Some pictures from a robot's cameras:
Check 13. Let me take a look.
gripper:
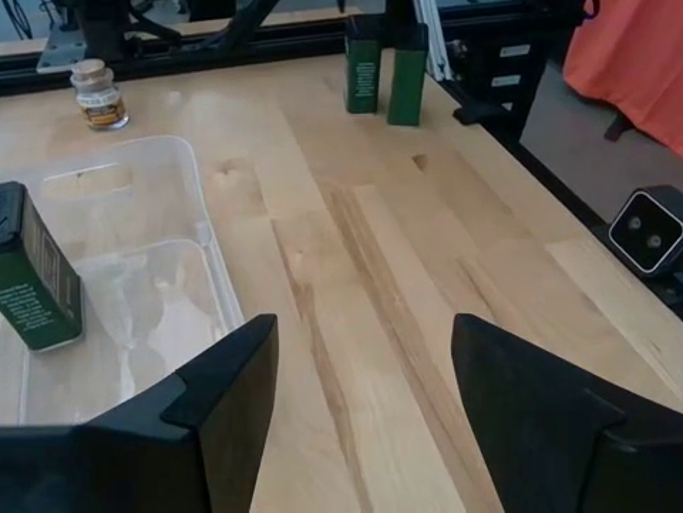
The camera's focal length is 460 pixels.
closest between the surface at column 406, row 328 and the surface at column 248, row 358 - the surface at column 248, row 358
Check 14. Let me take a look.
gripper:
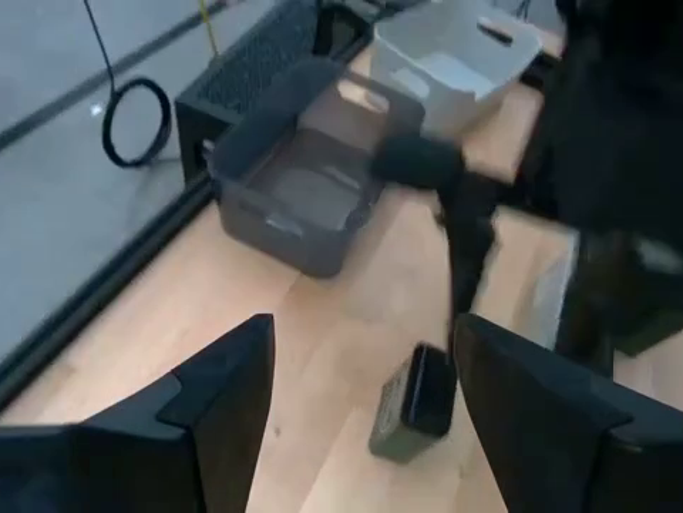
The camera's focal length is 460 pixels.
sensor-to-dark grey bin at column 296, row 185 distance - 472 millimetres
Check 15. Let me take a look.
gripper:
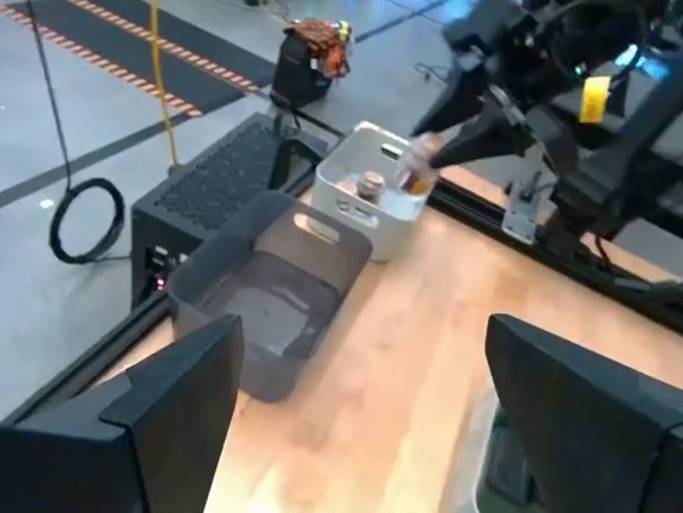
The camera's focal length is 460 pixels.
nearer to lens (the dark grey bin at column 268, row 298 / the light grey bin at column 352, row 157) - the dark grey bin
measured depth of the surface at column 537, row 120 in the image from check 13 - 2252 millimetres
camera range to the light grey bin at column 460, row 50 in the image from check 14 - 649 millimetres
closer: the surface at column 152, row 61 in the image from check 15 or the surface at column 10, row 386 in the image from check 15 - the surface at column 10, row 386 in the image from check 15
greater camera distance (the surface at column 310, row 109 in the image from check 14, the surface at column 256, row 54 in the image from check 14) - the surface at column 256, row 54 in the image from check 14
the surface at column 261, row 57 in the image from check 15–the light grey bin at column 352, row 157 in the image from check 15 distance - 2837 millimetres
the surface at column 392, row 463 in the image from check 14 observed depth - 335 millimetres
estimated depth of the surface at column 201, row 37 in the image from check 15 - 3108 millimetres
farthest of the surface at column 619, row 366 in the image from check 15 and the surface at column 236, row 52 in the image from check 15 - the surface at column 236, row 52 in the image from check 15
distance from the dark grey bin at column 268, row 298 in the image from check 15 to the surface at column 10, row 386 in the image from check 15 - 1042 millimetres
